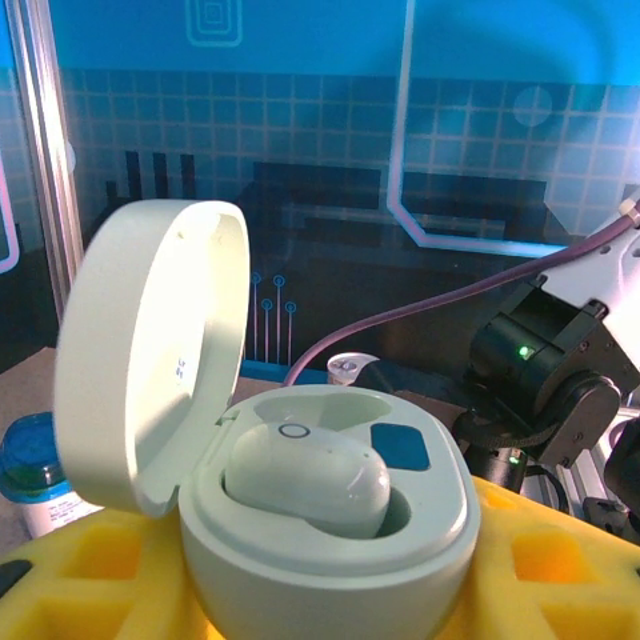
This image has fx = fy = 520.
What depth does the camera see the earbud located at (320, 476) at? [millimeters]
62mm from the camera.

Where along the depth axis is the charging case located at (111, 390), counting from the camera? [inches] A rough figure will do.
2in or so.

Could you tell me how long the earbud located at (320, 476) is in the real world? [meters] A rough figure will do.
Around 0.02m long.

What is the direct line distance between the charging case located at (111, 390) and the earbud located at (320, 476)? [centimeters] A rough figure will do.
That's roughly 3cm.

